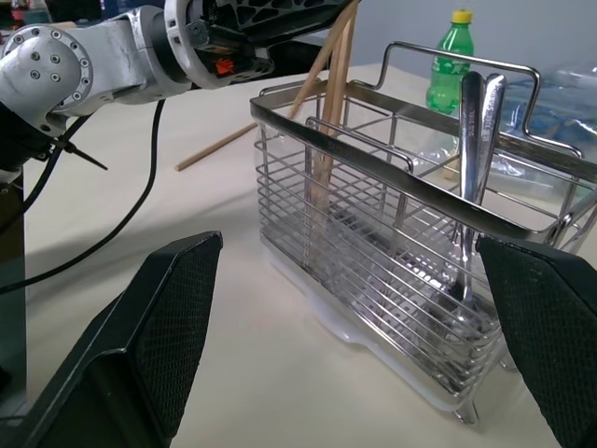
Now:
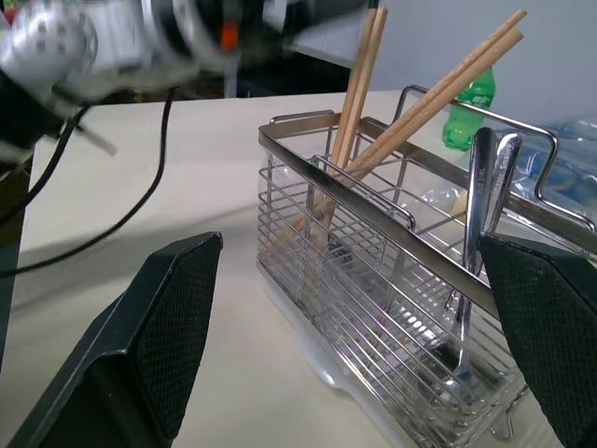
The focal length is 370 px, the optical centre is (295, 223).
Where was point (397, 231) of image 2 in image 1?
[397, 176]
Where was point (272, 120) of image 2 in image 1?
[262, 92]
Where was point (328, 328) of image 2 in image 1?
[339, 286]
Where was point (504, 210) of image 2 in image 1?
[495, 151]
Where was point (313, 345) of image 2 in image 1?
[326, 307]
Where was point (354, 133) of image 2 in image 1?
[342, 98]
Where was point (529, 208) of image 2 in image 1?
[518, 145]
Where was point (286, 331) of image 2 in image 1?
[298, 298]
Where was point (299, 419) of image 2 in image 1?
[321, 375]
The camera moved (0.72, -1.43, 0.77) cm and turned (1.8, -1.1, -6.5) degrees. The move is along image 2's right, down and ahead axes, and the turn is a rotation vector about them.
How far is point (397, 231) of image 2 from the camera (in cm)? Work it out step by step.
Match in image 1: (397, 176)
Lens distortion: small
Corrected for the turn = (397, 176) rotated by (-1.8, 1.1, 6.5) degrees = (408, 200)
Disparity in y = 200 - 231 = -31 px
Pixels from centre = 200 - 223 = -23 px
Depth = (focal length * move down - pixels from centre * move ahead) / disparity = (370 * (-1.43) - (-23) * 0.77) / (-31) = (-529.1 - (-17.71)) / (-31) = -511.39 / (-31) = 16.5 cm
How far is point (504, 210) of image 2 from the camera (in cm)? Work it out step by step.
Match in image 1: (495, 151)
Lens distortion: small
Corrected for the turn = (495, 151) rotated by (-1.8, 1.1, 6.5) degrees = (510, 186)
Disparity in y = 186 - 210 = -24 px
Pixels from centre = 186 - 223 = -37 px
Depth = (focal length * move down - pixels from centre * move ahead) / disparity = (370 * (-1.43) - (-37) * 0.77) / (-24) = (-529.1 - (-28.49)) / (-24) = -500.61 / (-24) = 20.9 cm
